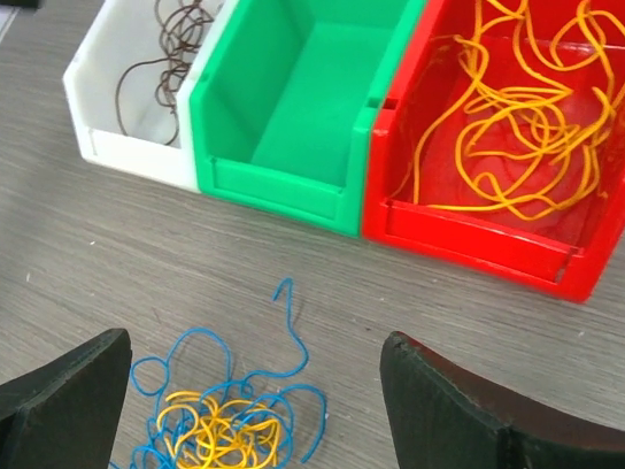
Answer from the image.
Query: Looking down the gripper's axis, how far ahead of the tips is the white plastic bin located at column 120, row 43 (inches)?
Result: 12.1 in
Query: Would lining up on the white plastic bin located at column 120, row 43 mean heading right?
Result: No
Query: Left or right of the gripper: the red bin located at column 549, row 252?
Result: Right
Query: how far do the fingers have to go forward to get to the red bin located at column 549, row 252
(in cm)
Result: 8.2 cm
